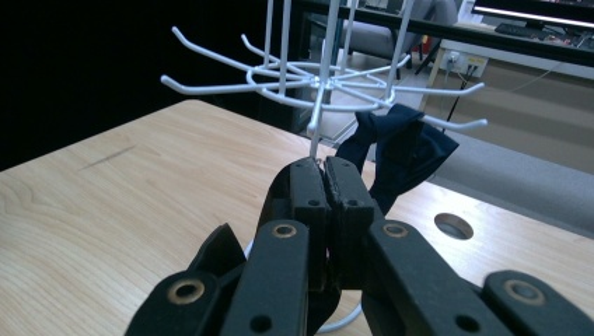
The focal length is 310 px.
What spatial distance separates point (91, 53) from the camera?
3.314ft

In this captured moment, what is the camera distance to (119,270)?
0.30m

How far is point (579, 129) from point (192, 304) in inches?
62.37

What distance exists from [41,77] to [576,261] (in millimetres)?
1306

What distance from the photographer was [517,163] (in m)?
1.85

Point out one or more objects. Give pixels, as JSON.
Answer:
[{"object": "dark bow tie", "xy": [398, 149]}]

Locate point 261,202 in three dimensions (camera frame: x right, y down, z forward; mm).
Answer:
(-46, 46, 403)

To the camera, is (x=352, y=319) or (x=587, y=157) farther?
(x=587, y=157)

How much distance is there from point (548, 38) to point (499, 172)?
28.56 inches

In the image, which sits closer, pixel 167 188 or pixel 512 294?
pixel 512 294

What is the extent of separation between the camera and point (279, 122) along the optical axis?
1.61 meters

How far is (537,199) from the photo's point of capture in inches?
61.29

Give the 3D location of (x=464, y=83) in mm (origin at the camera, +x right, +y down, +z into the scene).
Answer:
(702, -353, 1266)

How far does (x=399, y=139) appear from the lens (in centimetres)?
18.1

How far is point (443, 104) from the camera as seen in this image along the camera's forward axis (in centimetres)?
135.2

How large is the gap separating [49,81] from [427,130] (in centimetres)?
116.2

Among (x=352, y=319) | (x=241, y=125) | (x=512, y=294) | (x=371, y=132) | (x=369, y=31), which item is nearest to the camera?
(x=512, y=294)

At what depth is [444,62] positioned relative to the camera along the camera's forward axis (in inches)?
49.44
